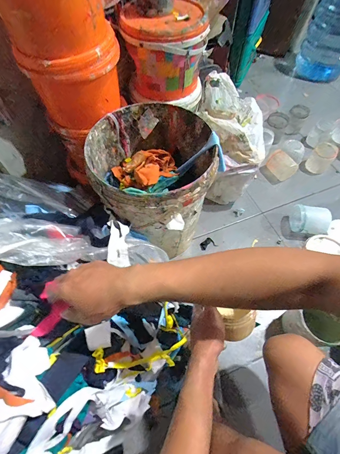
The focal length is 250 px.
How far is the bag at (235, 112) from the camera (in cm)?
77.8
